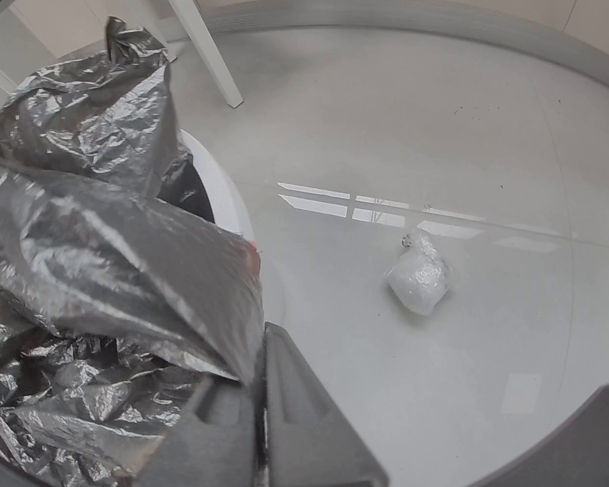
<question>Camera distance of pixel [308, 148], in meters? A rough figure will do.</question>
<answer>0.39 m</answer>
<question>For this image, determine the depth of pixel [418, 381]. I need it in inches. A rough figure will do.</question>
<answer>11 in</answer>
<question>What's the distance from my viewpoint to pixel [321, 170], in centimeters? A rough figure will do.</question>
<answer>38 cm</answer>
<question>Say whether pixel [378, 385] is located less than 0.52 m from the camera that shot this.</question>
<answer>yes</answer>
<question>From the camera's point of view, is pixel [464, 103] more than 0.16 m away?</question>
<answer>yes</answer>
